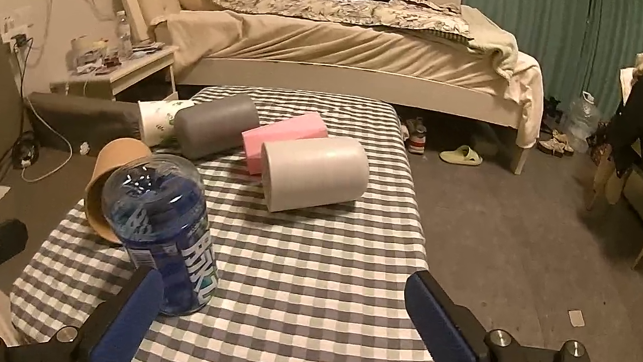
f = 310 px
**Question:** If someone meant to list the white cylinder at (323, 170) and the beige cup at (118, 152) from right to left but mistakenly went left to right, which would they name first, the white cylinder at (323, 170) or the beige cup at (118, 152)?
**Answer:** The beige cup

**Question:** A crop window is centered on the white cylinder at (323, 170). To re-center it on the beige cup at (118, 152), which way should it slide, right or left?
**Answer:** Left

**Question:** Rotate the picture 90 degrees anticlockwise: which edge, bottom or top, is the grey cylinder at (210, 127) now closer to?
**Answer:** Bottom

